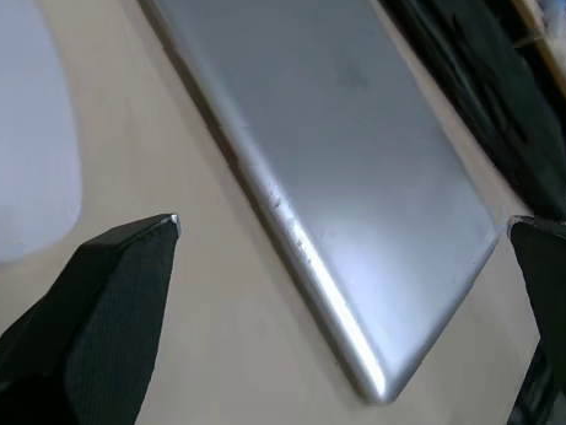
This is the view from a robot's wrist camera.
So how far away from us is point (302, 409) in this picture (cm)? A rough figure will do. It's 18 cm away.
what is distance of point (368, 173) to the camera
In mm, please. Close to 271 mm.
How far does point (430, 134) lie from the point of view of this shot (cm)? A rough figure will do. Roughly 35 cm from the viewpoint.
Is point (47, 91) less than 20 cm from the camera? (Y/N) Y.
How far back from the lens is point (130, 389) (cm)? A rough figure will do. Approximately 8 cm.
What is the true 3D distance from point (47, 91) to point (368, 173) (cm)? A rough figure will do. 17 cm or so.
